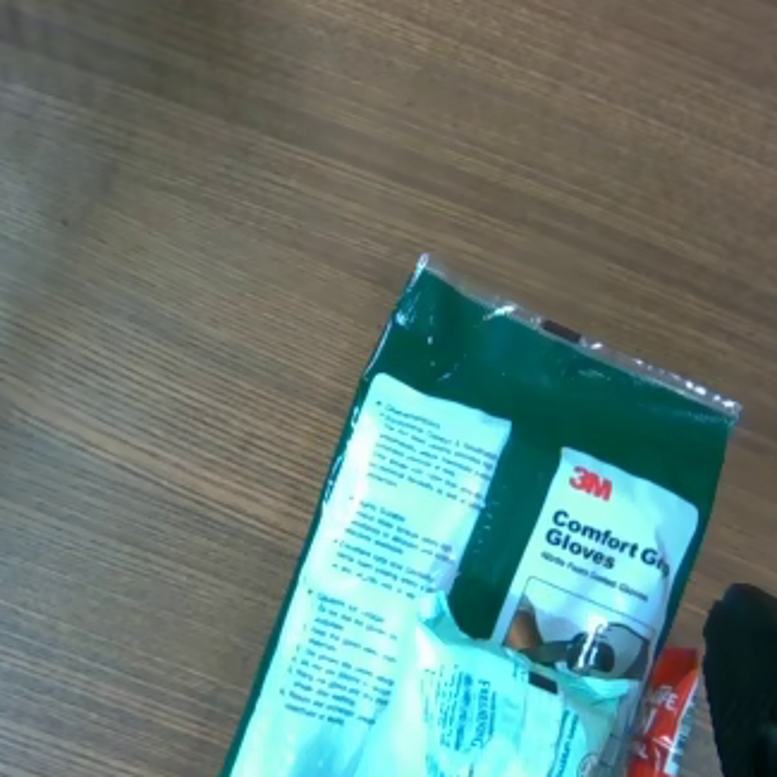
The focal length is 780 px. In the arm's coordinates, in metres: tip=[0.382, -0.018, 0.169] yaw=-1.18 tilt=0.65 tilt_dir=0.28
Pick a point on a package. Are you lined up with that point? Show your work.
Package: at (522, 488)
Where the gripper would land, going straight down: (254, 555)
Error right in the image ≈ 0.092 m
Error up in the image ≈ 0.024 m
Image right, in the arm's axes = (cos(yaw), sin(yaw)) = (cos(-1.18), sin(-1.18)) = (0.381, -0.925)
Image up, in the arm's axes = (-sin(yaw), cos(yaw)) = (0.925, 0.381)
Move = error right · image right + error up · image up = 0.092 · (0.381, -0.925) + 0.024 · (0.925, 0.381) = (0.057, -0.076) m
Goal = tip + move = (0.382, -0.018) + (0.057, -0.076) = (0.439, -0.094) m
Length of the move = √(0.057² + (-0.076)²) = 0.095 m
Lined up (within 0.02 m)? 0.095 ≥ 0.02, so no
